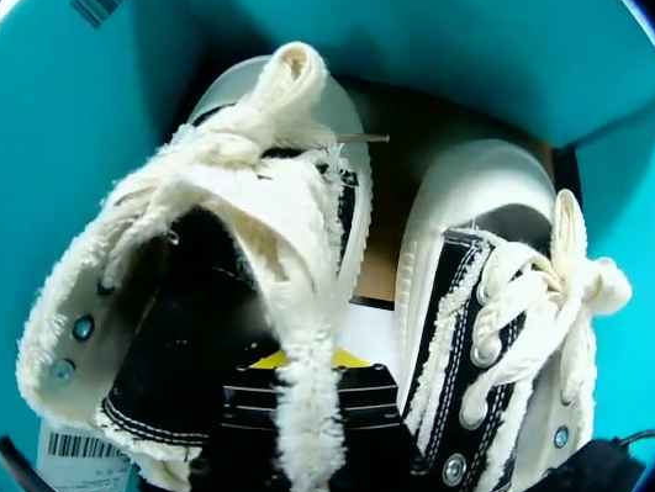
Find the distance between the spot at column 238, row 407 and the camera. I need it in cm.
Around 6 cm.

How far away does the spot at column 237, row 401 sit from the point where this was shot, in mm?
Around 60 mm.

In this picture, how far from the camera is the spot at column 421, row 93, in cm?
Around 14 cm.

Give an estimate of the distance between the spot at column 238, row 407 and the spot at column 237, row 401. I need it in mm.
Around 2 mm.

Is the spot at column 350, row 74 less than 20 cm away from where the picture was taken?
Yes.

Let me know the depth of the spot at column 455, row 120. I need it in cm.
Around 15 cm.

